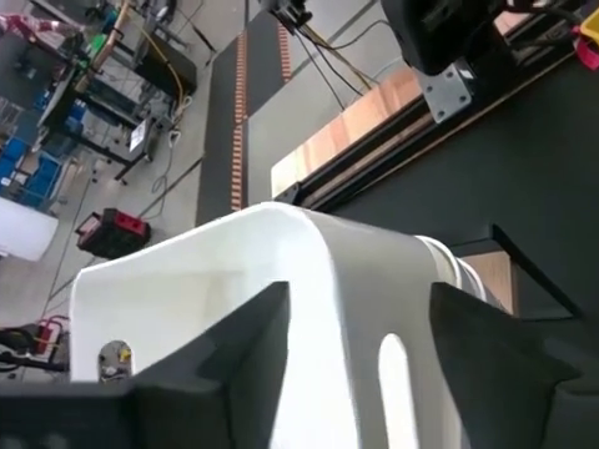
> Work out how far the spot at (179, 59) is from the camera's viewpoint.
3.93m from the camera.
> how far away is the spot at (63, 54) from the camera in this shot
I'd estimate 3.55m.
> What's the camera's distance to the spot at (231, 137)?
The camera is 2.95m from the spot at (231, 137).
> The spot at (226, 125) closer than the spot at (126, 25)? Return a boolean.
True
